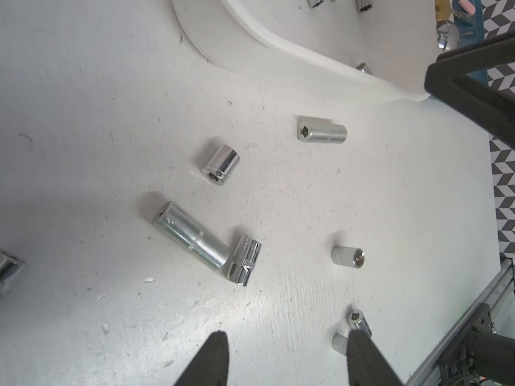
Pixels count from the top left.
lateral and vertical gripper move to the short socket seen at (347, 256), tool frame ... 7 cm right, 8 cm down.
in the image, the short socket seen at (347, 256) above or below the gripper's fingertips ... Above.
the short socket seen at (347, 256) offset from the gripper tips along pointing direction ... 13 cm.
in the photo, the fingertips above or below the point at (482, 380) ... Above.
